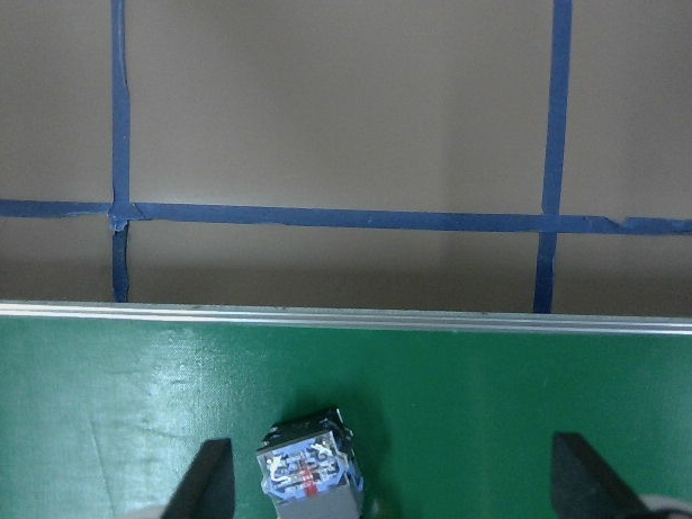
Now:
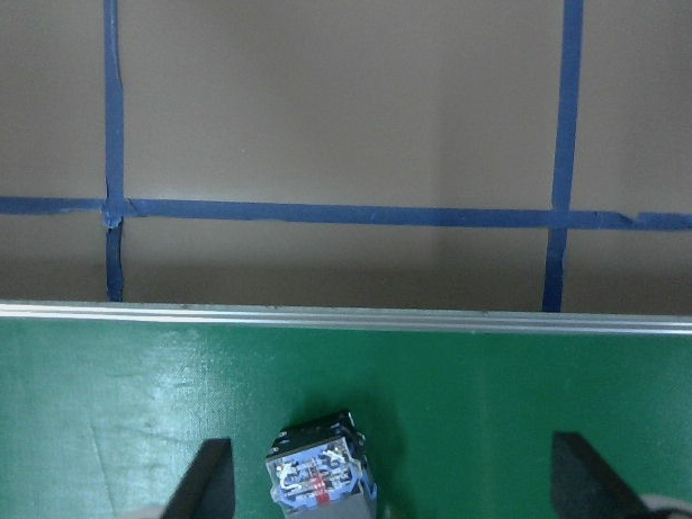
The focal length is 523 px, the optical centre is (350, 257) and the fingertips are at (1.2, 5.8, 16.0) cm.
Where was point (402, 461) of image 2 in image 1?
[389, 456]
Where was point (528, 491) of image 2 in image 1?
[519, 488]
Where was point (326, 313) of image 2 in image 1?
[320, 313]
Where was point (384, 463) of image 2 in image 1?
[371, 457]
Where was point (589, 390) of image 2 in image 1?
[584, 389]
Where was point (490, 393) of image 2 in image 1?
[480, 391]
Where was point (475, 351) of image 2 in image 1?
[467, 351]
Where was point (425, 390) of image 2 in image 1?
[414, 387]
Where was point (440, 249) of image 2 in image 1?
[434, 252]
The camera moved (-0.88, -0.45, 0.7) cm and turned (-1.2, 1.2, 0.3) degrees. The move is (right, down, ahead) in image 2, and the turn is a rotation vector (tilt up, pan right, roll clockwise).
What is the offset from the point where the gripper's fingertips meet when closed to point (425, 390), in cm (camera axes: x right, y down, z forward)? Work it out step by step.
Same point in image 1: (414, 387)
Lens distortion: small
Without the rotation = (414, 387) rotated by (1.2, -1.2, -0.3) degrees = (403, 375)
Disparity in x = 403 - 425 = -22 px
Pixels from centre = 403 - 350 = 53 px
Depth = (focal length * move right - pixels from centre * move ahead) / disparity = (523 * (-0.88) - 53 * 0.7) / (-22) = (-460.24 - 37.1) / (-22) = -497.34 / (-22) = 22.6 cm
Right of the camera = (x - centre x) * depth / focal length = (425 - 350) * 22.6 / 523 = 3.2 cm
Down from the camera = (y - centre y) * depth / focal length = (390 - 257) * 22.6 / 523 = 5.7 cm
From the fingertips = (right, down, depth) - fingertips = (3.2, 5.7, 22.6) - (1.2, 5.8, 16.0) = (2.0, -0.1, 6.6) cm
Between the fingers? no
